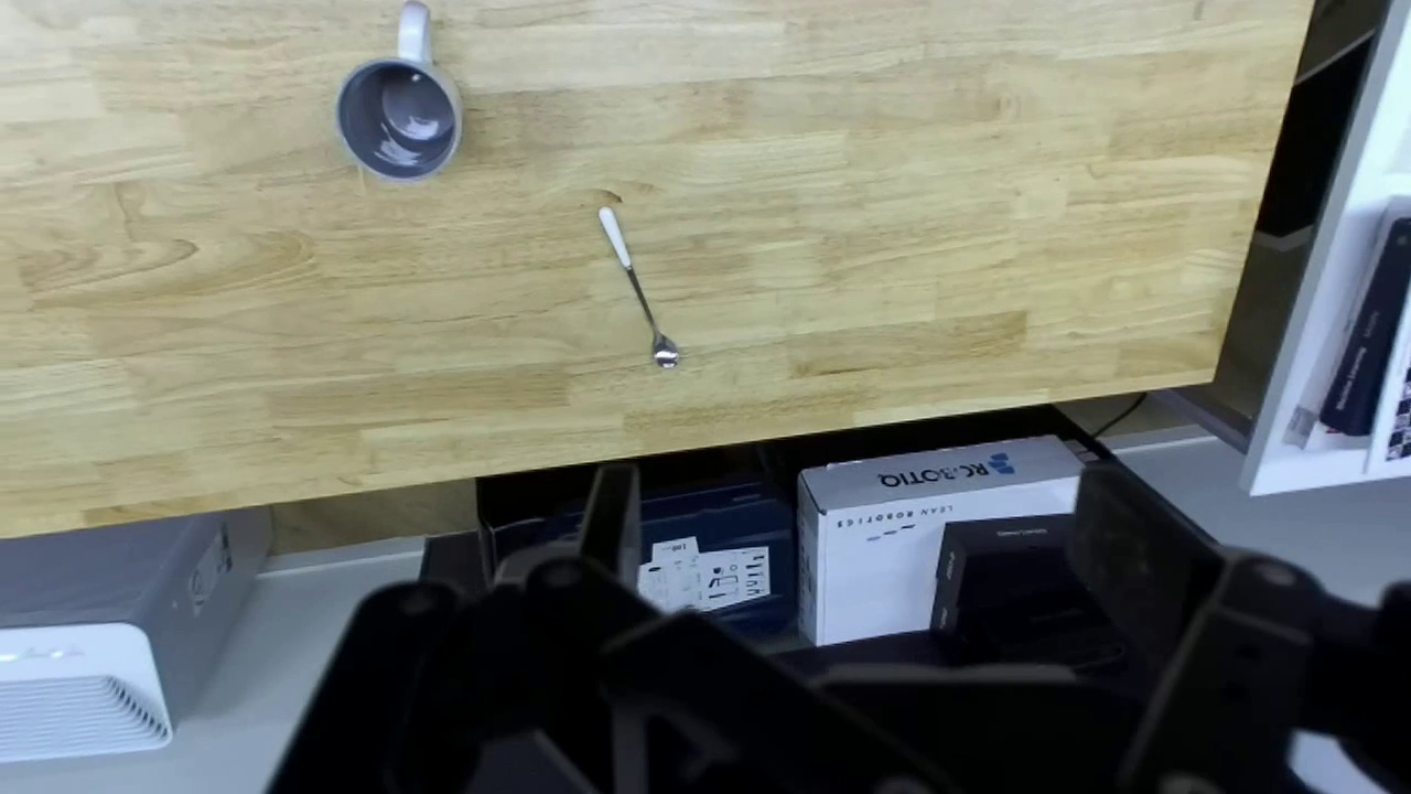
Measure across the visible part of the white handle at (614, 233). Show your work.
Actual size ≈ 6.1 cm
Opposite edges: (603, 207), (629, 268)
Size in the image = √((629 − 603)² + (268 − 207)²) = 66 px
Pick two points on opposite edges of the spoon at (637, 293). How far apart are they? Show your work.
Actual size ≈ 17.1 cm
Opposite edges: (598, 210), (671, 367)
Size in the image = √((671 − 598)² + (367 − 210)²) = 173 px
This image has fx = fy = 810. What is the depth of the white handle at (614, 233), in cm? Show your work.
Depth = focal length × actual size ÷ size in the image = 810 × 6.1 ÷ 66 = 74.9 cm
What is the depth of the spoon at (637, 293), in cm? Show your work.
Depth = focal length × actual size ÷ size in the image = 810 × 17.1 ÷ 173 = 80.1 cm
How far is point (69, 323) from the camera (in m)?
0.712
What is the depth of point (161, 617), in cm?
112.7
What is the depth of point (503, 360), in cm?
79.9
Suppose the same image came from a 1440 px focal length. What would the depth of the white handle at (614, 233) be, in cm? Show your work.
Depth = focal length × actual size ÷ size in the image = 1440 × 6.1 ÷ 66 = 133.1 cm
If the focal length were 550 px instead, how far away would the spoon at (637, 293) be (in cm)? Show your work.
Depth = focal length × actual size ÷ size in the image = 550 × 17.1 ÷ 173 = 54.4 cm
